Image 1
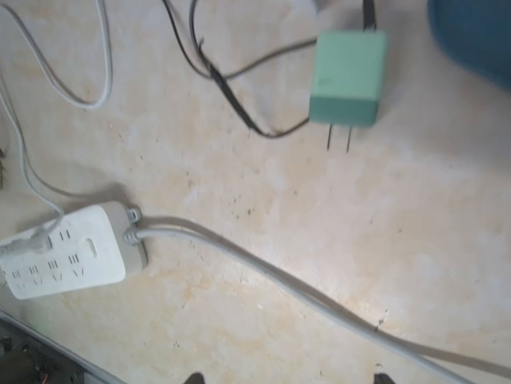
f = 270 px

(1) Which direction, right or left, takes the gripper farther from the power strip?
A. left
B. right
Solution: B.
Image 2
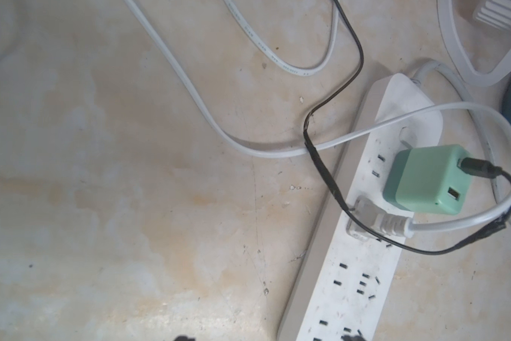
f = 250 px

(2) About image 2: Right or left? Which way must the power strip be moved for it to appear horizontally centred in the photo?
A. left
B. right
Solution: A.
